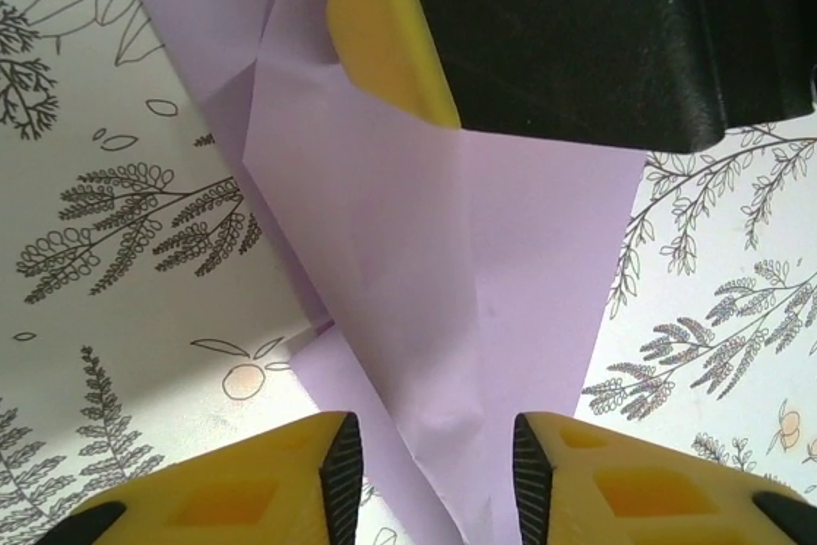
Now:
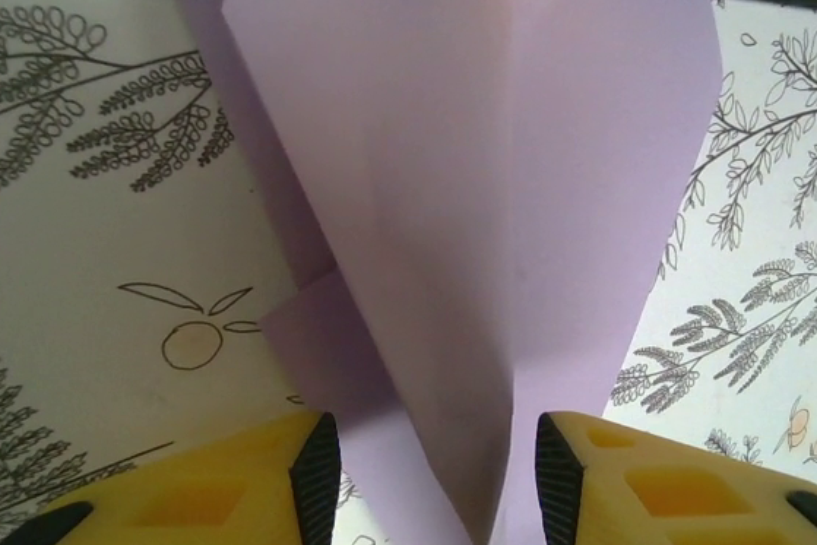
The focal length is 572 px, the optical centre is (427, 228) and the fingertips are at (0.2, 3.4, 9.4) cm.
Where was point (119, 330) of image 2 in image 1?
[192, 374]
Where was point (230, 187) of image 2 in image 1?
[261, 267]
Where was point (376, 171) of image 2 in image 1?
[359, 244]
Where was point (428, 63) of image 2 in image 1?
[398, 162]
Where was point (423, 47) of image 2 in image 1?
[392, 151]
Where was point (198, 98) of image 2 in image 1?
[235, 208]
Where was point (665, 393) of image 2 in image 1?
[643, 402]
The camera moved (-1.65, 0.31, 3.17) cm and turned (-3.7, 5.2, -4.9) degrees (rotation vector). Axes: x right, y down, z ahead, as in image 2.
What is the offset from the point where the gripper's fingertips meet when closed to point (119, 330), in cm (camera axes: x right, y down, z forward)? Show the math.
In image 1: (192, 374)
Lens distortion: small
Without the rotation = (192, 374) rotated by (3.7, -5.2, 4.9) degrees = (122, 317)
Parallax in y = 317 - 330 = -13 px
Pixels from centre = 317 - 228 = 89 px
Depth = (focal length * move down - pixels from centre * move ahead) / parallax = (572 * 0.31 - 89 * 3.17) / (-13) = (177.32 - 282.13) / (-13) = -104.81 / (-13) = 8.1 cm
Right of the camera = (x - centre x) * depth / focal length = (119 - 427) * 8.1 / 572 = -4.4 cm
Down from the camera = (y - centre y) * depth / focal length = (330 - 228) * 8.1 / 572 = 1.4 cm
From the fingertips = (right, down, depth) - fingertips = (-4.4, 1.4, 8.1) - (0.2, 3.4, 9.4) = (-4.6, -2.0, -1.3) cm
Between the fingers? no
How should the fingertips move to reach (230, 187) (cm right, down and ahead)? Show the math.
In image 1: (261, 267)
Lens distortion: small
Without the rotation = (261, 267) rotated by (3.7, -5.2, 4.9) degrees = (202, 214)
Parallax in x = 202 - 230 = -28 px
Pixels from centre = 202 - 427 = -225 px
Depth = (focal length * move right - pixels from centre * move ahead) / parallax = (572 * (-1.65) - (-225) * 3.17) / (-28) = (-943.8 - (-713.25)) / (-28) = -230.55 / (-28) = 8.2 cm
Right of the camera = (x - centre x) * depth / focal length = (230 - 427) * 8.2 / 572 = -2.8 cm
Down from the camera = (y - centre y) * depth / focal length = (187 - 228) * 8.2 / 572 = -0.6 cm
From the fingertips = (right, down, depth) - fingertips = (-2.8, -0.6, 8.2) - (0.2, 3.4, 9.4) = (-3.0, -4.0, -1.2) cm
Between the fingers? no
